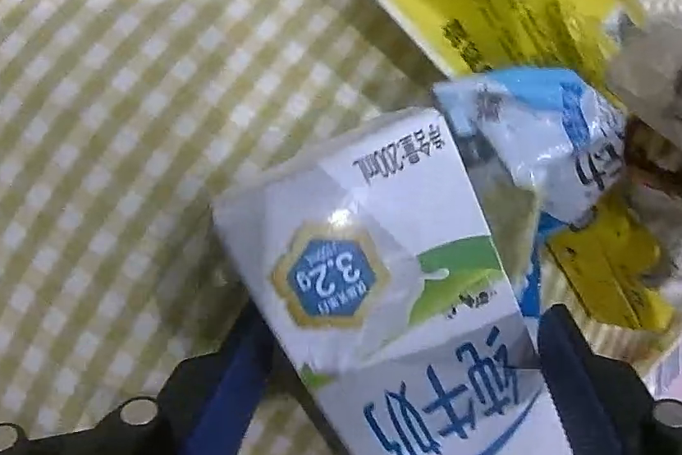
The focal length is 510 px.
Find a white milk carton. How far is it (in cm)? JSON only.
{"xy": [363, 249], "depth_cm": 9.5}
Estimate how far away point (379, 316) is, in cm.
9.7
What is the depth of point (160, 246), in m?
0.106
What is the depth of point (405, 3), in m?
0.133
